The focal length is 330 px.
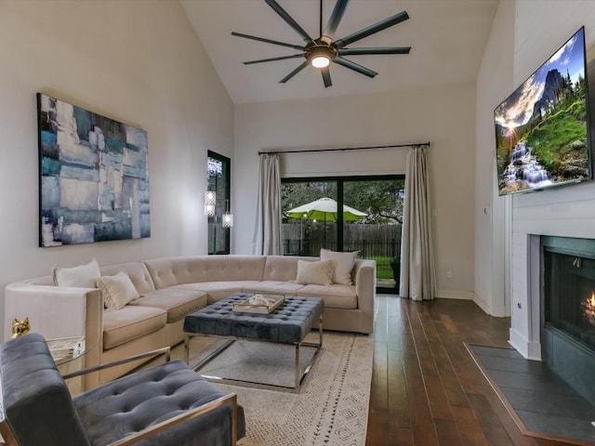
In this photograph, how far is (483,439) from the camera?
1887 millimetres

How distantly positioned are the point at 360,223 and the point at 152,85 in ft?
12.7

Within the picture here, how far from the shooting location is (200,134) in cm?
530

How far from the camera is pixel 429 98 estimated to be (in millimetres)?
5508

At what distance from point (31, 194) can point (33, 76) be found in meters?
1.00

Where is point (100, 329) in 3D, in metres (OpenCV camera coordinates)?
(-1.41, 0.76, 2.37)

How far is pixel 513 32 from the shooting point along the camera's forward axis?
3.80m

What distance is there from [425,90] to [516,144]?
2911 millimetres

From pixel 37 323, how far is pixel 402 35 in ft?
17.7

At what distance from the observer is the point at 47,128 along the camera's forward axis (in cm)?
287

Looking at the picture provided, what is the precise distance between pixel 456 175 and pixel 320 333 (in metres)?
3.70

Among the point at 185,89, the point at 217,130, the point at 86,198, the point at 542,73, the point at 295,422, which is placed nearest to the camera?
the point at 295,422

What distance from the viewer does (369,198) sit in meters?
5.86

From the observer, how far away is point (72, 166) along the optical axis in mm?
3084

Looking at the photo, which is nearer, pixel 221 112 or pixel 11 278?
pixel 11 278

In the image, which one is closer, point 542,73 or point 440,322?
point 542,73

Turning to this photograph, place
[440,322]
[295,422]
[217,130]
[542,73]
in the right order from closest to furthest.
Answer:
[295,422]
[542,73]
[440,322]
[217,130]

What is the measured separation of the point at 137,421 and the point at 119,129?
126 inches

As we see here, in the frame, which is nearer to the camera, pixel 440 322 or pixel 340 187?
pixel 440 322

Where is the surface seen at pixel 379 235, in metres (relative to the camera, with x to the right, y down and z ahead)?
(1.45, 0.22, 5.84)

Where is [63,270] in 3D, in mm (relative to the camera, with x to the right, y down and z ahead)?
(-1923, 394, 2725)

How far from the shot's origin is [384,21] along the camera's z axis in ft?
9.35

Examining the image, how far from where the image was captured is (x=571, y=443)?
1.85 meters
